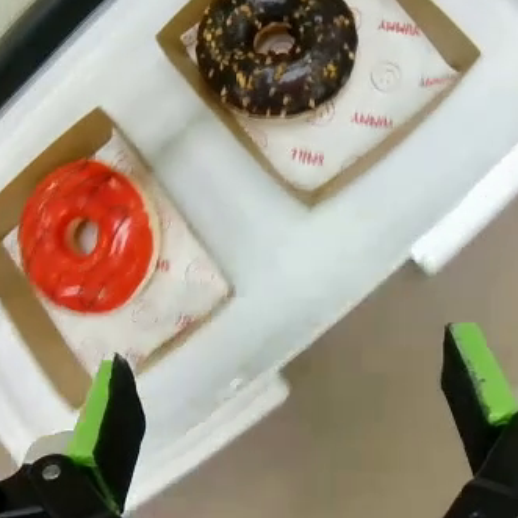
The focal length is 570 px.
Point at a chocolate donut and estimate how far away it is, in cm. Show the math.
Position in the image: (265, 85)
Endpoints: (196, 43), (356, 43)
Apparent size = 356 - 196 = 160 px
Physical size ≈ 8.9 cm
Distance from the camera = focal length * physical size / apparent size = 570 * 8.9 / 160 = 31.7 cm
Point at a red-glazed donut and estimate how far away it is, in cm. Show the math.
Position in the image: (99, 280)
Endpoints: (37, 188), (138, 289)
Apparent size = sqrt((138 - 37)^2 + (289 - 188)^2) = 143 px
Physical size ≈ 8.6 cm
Distance from the camera = focal length * physical size / apparent size = 570 * 8.6 / 143 = 34.3 cm
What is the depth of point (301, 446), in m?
0.316
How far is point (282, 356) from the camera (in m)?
0.303
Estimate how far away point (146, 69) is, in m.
0.355
